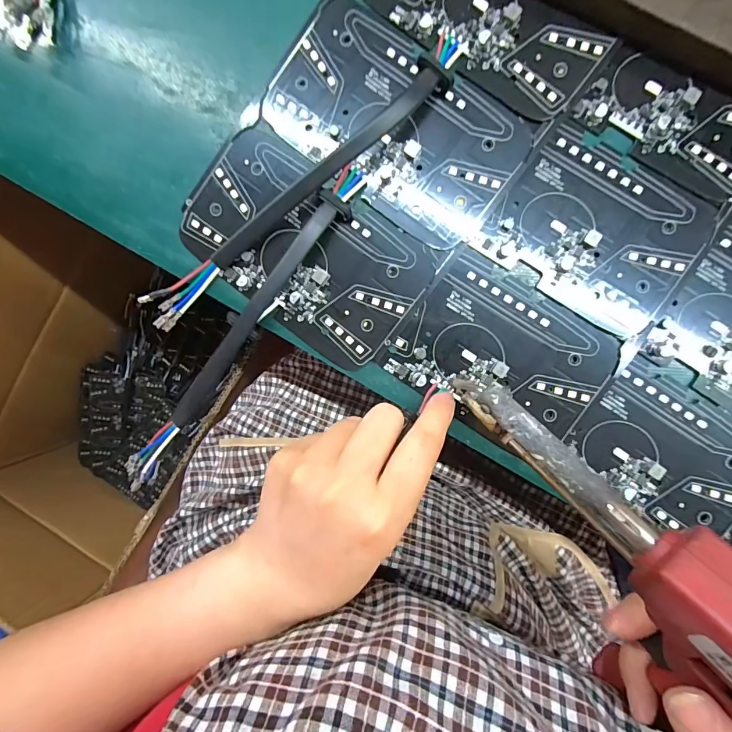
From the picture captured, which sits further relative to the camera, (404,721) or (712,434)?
(712,434)

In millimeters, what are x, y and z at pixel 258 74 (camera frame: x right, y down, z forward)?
(-58, -156, 214)

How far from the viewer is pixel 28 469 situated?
710 millimetres

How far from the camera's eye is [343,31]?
0.682 ft

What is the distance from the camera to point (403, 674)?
0.156 metres

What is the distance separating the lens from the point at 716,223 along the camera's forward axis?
0.654ft

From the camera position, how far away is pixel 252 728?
0.450ft

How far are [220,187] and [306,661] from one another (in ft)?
0.756

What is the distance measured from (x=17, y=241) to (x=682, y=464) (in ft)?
2.345

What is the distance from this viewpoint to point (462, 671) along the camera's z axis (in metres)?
0.159

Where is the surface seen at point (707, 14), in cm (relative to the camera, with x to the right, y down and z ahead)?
(15.4, -15.9, 18.0)

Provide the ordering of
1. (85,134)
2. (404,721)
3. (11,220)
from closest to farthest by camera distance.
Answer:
(404,721) < (85,134) < (11,220)

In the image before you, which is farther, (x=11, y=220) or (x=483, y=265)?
(x=11, y=220)

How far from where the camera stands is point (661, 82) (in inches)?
7.80

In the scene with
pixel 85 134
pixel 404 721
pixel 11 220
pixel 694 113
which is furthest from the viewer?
pixel 11 220

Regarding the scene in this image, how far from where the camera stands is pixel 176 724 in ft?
0.463

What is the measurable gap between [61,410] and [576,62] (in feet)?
3.019

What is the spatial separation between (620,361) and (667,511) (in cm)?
8.3

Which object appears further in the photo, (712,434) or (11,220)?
(11,220)

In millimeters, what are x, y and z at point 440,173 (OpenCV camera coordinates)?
(39, -100, 208)

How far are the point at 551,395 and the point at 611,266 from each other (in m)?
0.073

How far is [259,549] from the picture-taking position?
18.5 centimetres

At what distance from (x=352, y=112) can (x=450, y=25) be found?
6.4cm
